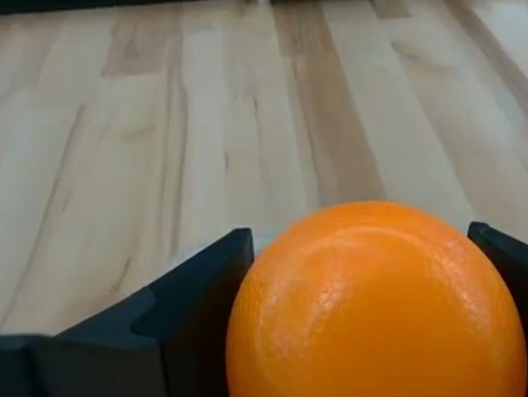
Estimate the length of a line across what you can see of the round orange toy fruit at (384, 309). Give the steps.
Real size ≈ 4.7 cm
Opposite edges: (233, 309), (515, 309)
Apparent size = 515 - 233 = 282 px
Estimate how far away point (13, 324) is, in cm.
20.2
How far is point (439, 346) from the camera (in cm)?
6.6
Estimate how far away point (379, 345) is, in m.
0.066
